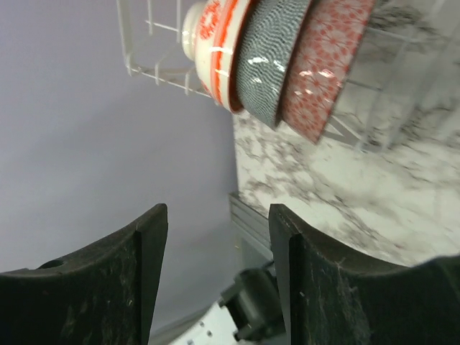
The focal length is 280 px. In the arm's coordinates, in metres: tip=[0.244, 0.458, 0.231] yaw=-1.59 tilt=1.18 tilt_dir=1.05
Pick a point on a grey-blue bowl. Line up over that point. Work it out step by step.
Grey-blue bowl: at (269, 39)
Spot straight below the gripper: (450, 150)
Gap right in the image ≈ -0.051 m
Gap up in the image ≈ 0.083 m
Image right, in the arm's axes = (cos(yaw), sin(yaw)) = (cos(-1.59), sin(-1.59)) = (-0.019, -1.000)
Image up, in the arm's axes = (-sin(yaw), cos(yaw)) = (1.000, -0.019)
Move = gap right * image right + gap up * image up = -0.051 * (-0.019, -1.000) + 0.083 * (1.000, -0.019) = (0.084, 0.049) m
Goal = tip + move = (0.244, 0.458) + (0.084, 0.049) = (0.328, 0.507) m
Distance to move = sqrt(0.084^2 + 0.049^2) = 0.097 m
Lined up already (within 0.02 m)? 0.097 >= 0.02, so no
